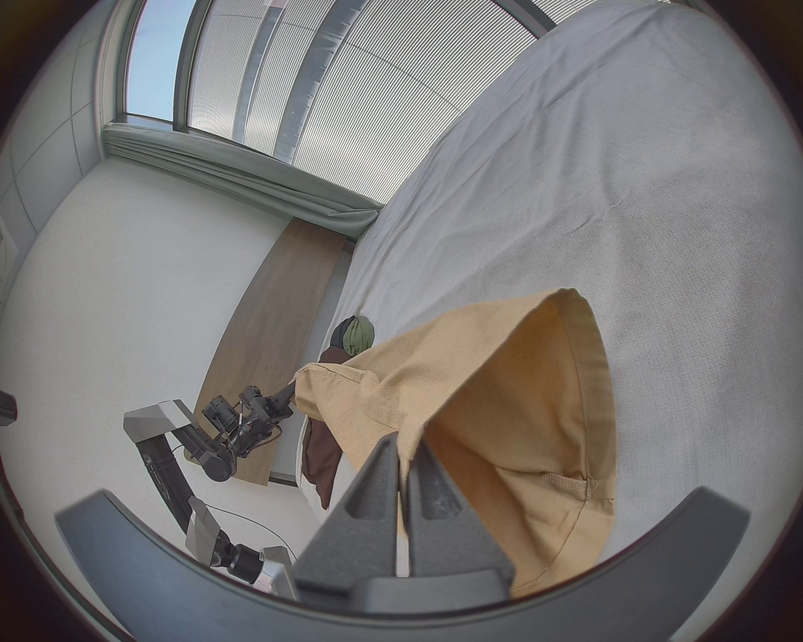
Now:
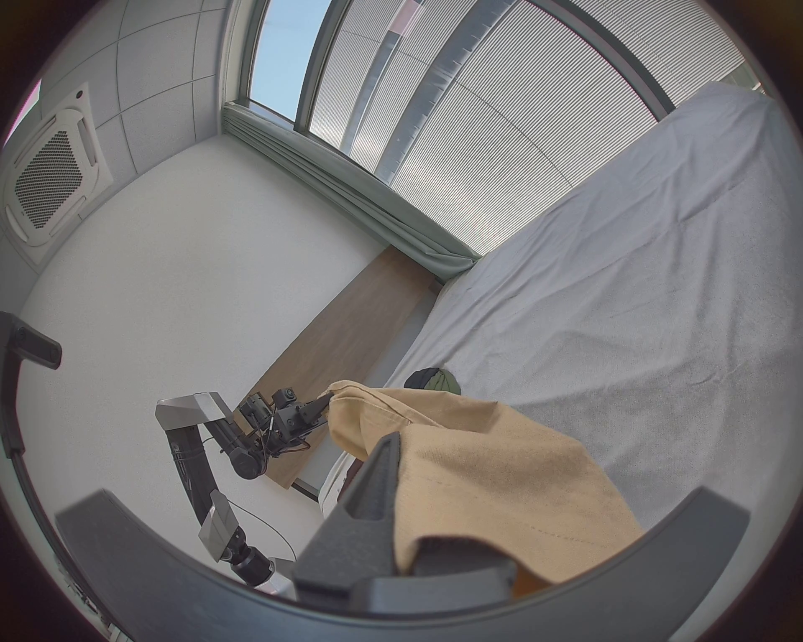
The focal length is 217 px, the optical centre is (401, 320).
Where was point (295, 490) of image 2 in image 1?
[273, 483]
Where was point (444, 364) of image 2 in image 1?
[360, 311]
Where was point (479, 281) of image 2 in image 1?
[383, 227]
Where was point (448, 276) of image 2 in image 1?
[358, 233]
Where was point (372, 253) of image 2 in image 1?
[277, 230]
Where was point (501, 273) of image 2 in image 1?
[399, 212]
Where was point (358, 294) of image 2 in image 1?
[272, 275]
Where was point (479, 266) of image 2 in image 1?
[382, 214]
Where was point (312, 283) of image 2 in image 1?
[224, 277]
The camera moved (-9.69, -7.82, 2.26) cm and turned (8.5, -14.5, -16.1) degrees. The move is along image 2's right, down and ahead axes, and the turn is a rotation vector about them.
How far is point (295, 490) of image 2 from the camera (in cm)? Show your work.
In image 1: (273, 483)
Lens distortion: too large to triangulate
Estimated depth ≈ 72.8 cm
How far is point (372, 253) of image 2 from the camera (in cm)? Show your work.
In image 1: (277, 230)
Lens distortion: too large to triangulate
Estimated depth ≈ 144.4 cm
